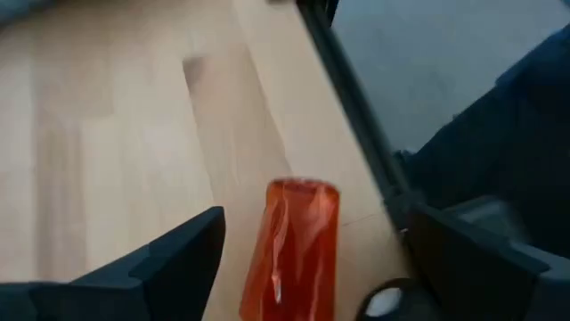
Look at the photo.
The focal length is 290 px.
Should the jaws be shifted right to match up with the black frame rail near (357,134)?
yes
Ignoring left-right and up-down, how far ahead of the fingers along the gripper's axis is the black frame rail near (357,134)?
69 mm
